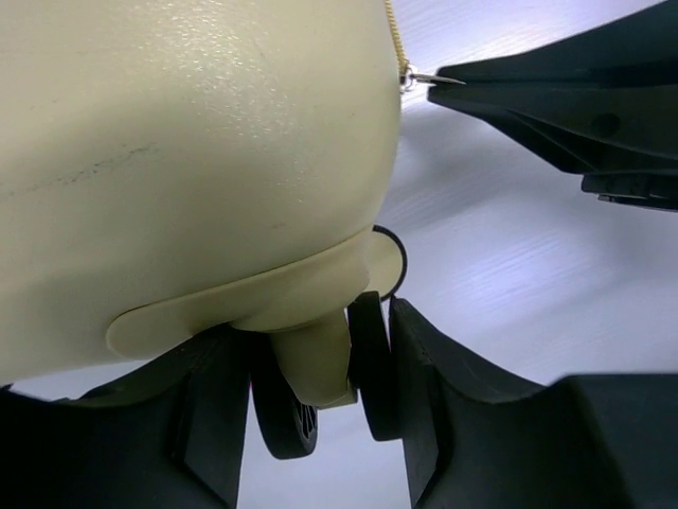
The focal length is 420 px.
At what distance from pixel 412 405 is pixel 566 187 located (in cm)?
25.5

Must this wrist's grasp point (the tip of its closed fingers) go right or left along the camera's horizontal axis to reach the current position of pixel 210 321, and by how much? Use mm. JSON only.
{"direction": "left", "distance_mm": 29}

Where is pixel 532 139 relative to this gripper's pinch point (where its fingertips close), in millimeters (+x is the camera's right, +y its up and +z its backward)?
(88, 68, -28)

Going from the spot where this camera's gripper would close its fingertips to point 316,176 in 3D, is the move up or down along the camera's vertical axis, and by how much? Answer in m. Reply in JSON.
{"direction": "up", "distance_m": 0.037}

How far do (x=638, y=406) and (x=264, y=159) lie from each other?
0.253 feet

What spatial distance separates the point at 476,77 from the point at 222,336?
0.135 meters

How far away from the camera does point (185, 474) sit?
0.076 meters

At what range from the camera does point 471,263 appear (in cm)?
30.8

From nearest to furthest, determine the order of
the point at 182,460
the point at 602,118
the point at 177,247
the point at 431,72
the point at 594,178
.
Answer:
the point at 182,460 → the point at 177,247 → the point at 602,118 → the point at 594,178 → the point at 431,72

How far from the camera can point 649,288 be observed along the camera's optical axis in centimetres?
31.5

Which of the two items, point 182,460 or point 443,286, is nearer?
point 182,460

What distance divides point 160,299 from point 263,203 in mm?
38

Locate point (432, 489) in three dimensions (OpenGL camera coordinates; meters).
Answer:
(0.017, -0.045, -0.079)

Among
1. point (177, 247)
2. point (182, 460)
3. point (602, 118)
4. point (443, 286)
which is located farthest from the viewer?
point (443, 286)

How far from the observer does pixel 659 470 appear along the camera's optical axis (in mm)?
30

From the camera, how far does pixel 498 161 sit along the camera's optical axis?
0.288 m

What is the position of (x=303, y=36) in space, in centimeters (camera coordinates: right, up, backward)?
(-0.8, 4.7, -8.8)

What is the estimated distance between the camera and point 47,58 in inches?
3.03

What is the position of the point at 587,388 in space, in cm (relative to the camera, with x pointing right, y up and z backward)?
(2.0, -1.1, -3.4)

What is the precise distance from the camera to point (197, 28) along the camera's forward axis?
81 millimetres

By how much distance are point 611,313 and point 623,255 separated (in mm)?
47

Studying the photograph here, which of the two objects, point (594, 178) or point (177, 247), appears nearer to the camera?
point (177, 247)

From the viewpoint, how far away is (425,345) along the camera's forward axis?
97 millimetres

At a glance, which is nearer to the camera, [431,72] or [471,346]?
[431,72]

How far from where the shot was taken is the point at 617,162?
15.9 centimetres

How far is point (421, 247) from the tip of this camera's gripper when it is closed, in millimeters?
170

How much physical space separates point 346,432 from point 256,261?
11.36 inches
